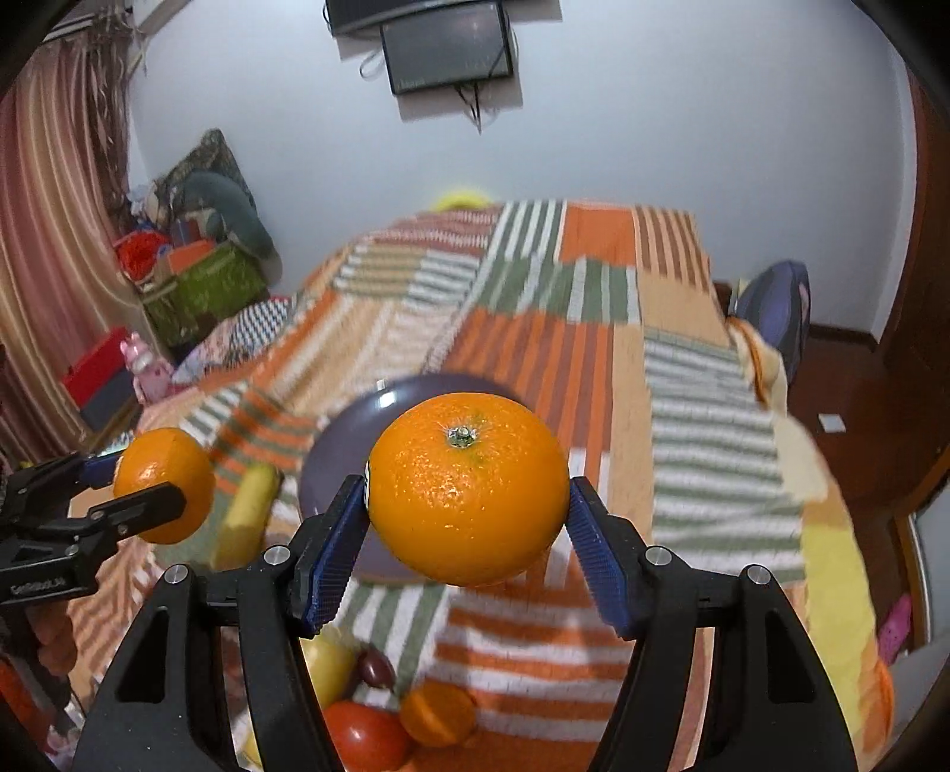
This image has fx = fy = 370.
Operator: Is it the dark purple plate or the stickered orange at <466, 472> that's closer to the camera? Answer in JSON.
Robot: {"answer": "stickered orange"}
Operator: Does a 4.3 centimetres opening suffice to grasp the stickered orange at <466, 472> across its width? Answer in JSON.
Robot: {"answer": false}
